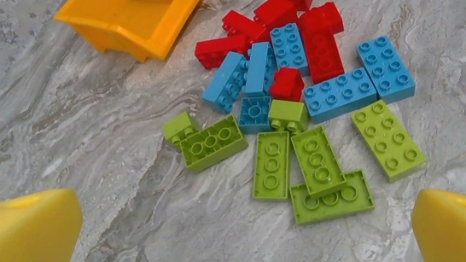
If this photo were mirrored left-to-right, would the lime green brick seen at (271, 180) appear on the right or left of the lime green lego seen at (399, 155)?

Right.

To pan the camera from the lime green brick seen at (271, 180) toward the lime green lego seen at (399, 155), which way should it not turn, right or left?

Left.

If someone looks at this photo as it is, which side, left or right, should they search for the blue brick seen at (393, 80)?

Right.

